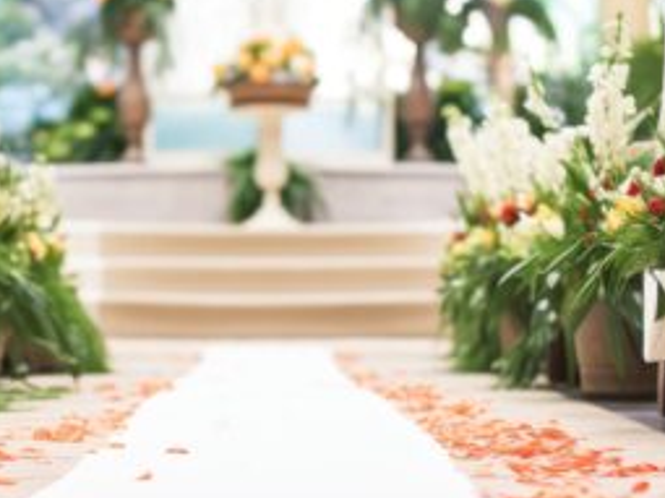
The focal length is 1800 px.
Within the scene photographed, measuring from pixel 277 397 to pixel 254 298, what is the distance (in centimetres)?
456

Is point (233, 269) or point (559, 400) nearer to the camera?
point (559, 400)

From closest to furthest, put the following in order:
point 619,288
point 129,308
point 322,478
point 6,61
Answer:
point 322,478 → point 619,288 → point 129,308 → point 6,61

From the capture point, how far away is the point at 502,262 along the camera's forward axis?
5.75 m

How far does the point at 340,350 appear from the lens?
26.7ft

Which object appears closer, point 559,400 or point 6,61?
point 559,400

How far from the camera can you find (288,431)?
13.3ft

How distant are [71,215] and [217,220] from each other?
39.1 inches

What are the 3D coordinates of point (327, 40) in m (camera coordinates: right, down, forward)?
(-0.04, -1.52, 13.11)

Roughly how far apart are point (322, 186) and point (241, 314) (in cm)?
275

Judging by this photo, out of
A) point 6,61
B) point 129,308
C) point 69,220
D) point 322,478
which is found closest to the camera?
point 322,478

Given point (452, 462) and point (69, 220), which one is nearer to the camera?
point (452, 462)

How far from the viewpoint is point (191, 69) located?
42.7ft

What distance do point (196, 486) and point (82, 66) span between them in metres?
10.7

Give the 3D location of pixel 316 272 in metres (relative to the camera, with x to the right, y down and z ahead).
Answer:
(-0.09, 0.13, 10.10)

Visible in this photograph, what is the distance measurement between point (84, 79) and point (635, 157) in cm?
967

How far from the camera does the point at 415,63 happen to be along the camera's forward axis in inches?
491

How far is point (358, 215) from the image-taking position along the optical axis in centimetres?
1215

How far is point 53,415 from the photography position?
4.45m

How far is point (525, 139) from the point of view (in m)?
5.86

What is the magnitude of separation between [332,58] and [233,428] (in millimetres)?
9185

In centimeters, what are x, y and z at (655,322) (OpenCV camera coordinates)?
(71, 16, 396)

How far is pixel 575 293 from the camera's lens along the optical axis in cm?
450
